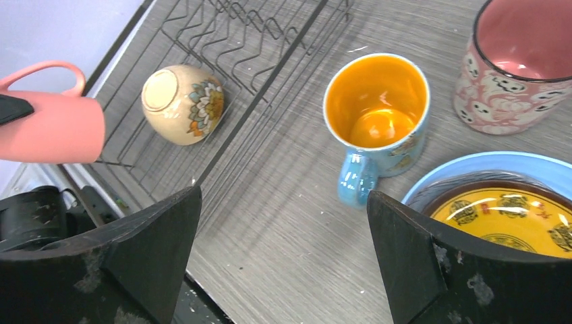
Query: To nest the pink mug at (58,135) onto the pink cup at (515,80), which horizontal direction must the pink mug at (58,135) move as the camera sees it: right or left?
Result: right
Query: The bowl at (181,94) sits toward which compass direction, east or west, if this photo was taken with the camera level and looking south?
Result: east
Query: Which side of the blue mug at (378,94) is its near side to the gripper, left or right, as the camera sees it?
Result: left
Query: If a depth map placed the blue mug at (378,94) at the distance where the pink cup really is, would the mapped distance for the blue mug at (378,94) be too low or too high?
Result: too low
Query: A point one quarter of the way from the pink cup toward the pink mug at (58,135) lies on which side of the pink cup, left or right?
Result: left
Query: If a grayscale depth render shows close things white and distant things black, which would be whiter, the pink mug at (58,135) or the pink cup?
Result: the pink cup
